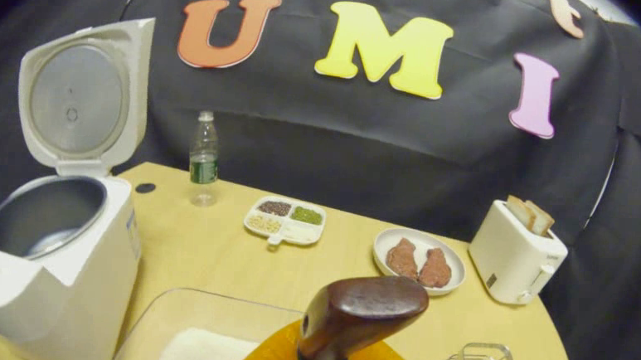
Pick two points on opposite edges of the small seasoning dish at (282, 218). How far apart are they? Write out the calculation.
Actual size ≈ 16.8 cm
Edges: (247, 214), (321, 232)
Apparent size = √((321 − 247)² + (232 − 214)²) = 76 px
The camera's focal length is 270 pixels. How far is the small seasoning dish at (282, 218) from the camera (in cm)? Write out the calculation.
Distance from the camera = focal length × actual size / apparent size = 270 × 16.8 / 76 = 59.7 cm
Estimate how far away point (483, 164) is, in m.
0.675
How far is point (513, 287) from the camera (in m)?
0.403
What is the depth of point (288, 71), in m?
0.645
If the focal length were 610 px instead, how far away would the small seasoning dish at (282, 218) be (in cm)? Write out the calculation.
Distance from the camera = focal length × actual size / apparent size = 610 × 16.8 / 76 = 134.8 cm
